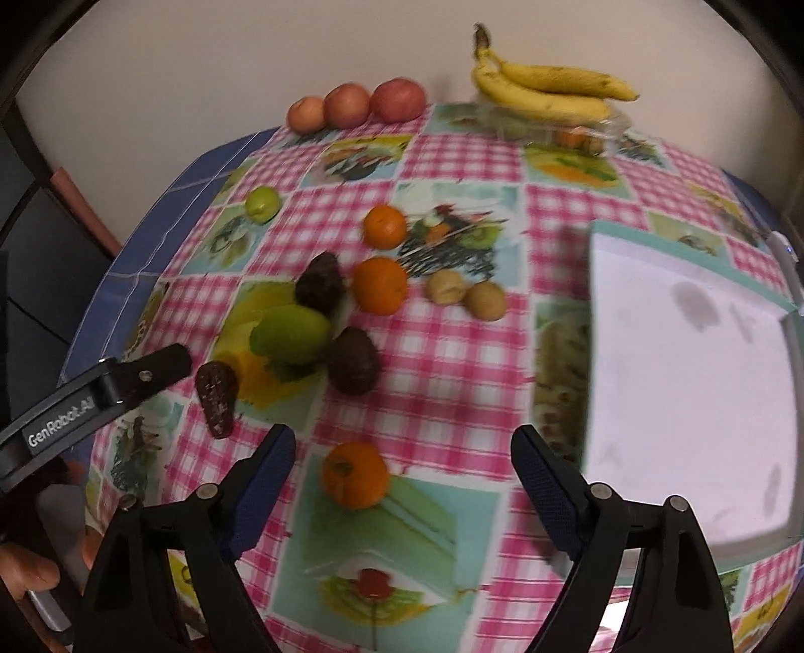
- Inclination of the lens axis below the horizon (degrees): 59°
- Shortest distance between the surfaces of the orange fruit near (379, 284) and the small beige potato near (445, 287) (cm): 1.3 centimetres
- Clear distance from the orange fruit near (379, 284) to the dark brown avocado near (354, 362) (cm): 1.6 centimetres
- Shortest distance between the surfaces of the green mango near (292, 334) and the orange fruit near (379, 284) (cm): 2.1 centimetres
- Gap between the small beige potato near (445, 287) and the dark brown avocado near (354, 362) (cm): 4.9 centimetres
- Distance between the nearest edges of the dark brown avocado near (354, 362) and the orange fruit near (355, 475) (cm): 3.1 centimetres
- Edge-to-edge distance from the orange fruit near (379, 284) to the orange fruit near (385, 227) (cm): 4.1 centimetres
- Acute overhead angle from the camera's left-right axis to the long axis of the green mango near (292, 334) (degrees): 2°
